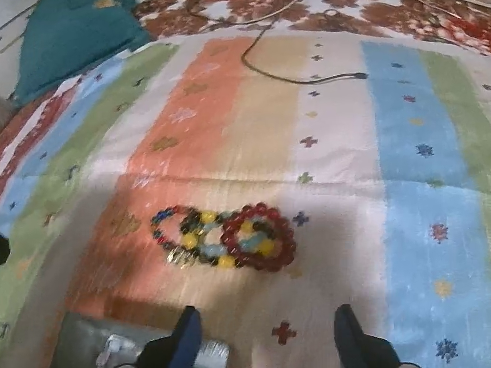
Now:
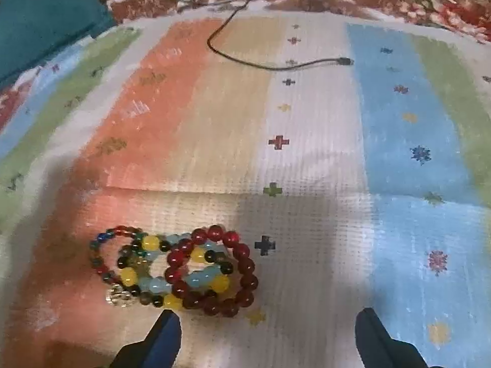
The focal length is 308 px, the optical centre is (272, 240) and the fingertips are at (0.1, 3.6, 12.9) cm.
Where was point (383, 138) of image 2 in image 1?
[394, 138]
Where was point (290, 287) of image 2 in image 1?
[321, 250]
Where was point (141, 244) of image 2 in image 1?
[199, 218]
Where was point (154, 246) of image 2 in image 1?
[210, 220]
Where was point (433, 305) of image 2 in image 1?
[437, 266]
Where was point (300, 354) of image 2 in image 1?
[331, 302]
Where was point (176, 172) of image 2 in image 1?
[224, 165]
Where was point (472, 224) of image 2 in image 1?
[468, 204]
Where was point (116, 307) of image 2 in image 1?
[177, 267]
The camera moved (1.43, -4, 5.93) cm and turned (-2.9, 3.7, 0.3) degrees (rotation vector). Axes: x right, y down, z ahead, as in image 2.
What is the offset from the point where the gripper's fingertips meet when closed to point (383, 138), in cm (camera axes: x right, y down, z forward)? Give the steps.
In image 1: (394, 138)
Lens distortion: too large to triangulate
Estimated depth ≈ 28.8 cm
Right of the camera ≈ 11.3 cm
Down from the camera ≈ -10.4 cm
From the fingertips = (right, down, depth) - fingertips = (11.3, -10.4, 28.8) - (0.1, 3.6, 12.9) = (11.2, -14.0, 15.9) cm
Is that point where the fingertips would close? no
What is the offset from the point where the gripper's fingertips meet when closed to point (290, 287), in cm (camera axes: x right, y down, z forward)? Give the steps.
In image 1: (321, 250)
Lens distortion: small
Without the rotation = (321, 250) rotated by (2.9, -3.7, -0.3) degrees = (301, 234)
Shift in y = 234 - 287 = -53 px
Pixels from centre = 234 - 240 = -6 px
Depth = (focal length · move down - pixels from centre · move ahead) / shift = (308 · (-4) - (-6) · 5.93) / (-53) = (-1232 - (-35.58)) / (-53) = -1196.42 / (-53) = 22.6 cm
Right of the camera = (x - centre x) · depth / focal length = (290 - 272) · 22.6 / 308 = 1.3 cm
Down from the camera = (y - centre y) · depth / focal length = (287 - 240) · 22.6 / 308 = 3.4 cm
From the fingertips = (right, down, depth) - fingertips = (1.3, 3.4, 22.6) - (0.1, 3.6, 12.9) = (1.2, -0.2, 9.7) cm
Is that point where the fingertips would close? no
